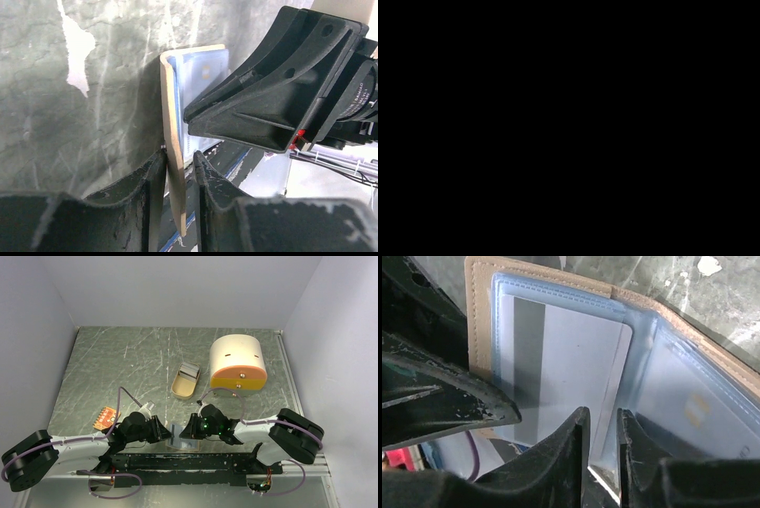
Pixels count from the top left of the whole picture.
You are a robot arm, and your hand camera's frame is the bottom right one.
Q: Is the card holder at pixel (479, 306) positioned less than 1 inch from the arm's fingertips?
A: no
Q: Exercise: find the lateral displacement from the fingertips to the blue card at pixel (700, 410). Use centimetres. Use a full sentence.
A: The lateral move that lines the hand up with the blue card at pixel (700, 410) is 3.6 centimetres to the right.
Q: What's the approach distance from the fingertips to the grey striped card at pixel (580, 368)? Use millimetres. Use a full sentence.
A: Projected onto the approach axis, the distance from the fingertips to the grey striped card at pixel (580, 368) comes to 13 millimetres.
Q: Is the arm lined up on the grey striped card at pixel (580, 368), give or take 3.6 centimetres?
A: yes
